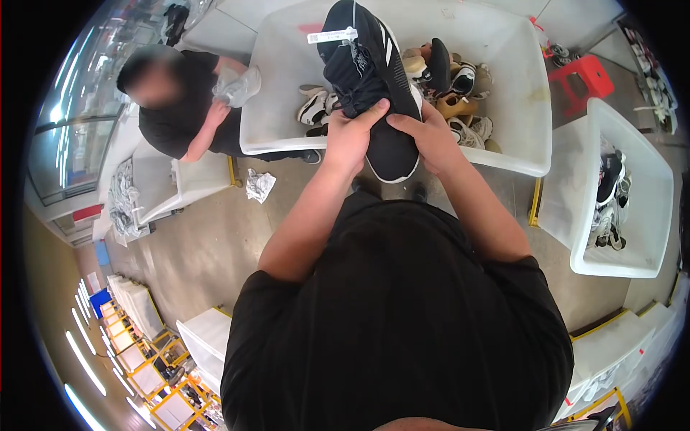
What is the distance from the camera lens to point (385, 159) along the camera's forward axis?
32.3 cm

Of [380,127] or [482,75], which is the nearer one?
[380,127]

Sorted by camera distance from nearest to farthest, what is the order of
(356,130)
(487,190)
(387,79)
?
(387,79) → (356,130) → (487,190)

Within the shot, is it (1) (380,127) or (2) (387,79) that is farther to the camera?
(1) (380,127)

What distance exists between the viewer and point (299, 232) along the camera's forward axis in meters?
0.327

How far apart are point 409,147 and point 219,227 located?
261.9 cm

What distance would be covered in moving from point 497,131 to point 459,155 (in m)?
0.940

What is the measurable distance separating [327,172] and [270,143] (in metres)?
0.669

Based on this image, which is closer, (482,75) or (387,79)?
(387,79)

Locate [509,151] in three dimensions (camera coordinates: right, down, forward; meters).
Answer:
(0.698, -0.337, 0.834)

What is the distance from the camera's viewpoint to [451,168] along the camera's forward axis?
0.984ft

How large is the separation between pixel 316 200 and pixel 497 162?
670 mm

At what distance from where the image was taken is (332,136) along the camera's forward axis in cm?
30.4

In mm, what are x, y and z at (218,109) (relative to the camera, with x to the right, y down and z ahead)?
(-601, -474, 687)

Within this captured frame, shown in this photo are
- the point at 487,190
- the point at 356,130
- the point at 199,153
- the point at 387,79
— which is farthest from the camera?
the point at 199,153

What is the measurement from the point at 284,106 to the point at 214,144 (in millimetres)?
504

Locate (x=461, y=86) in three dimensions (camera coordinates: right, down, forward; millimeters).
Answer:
(513, -704, 898)

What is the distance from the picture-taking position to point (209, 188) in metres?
1.429

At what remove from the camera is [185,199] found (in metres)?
1.242

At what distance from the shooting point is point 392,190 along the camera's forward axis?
1509 millimetres

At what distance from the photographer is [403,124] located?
0.286 metres

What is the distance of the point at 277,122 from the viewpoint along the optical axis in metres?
1.073

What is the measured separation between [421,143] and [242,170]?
202.1 centimetres
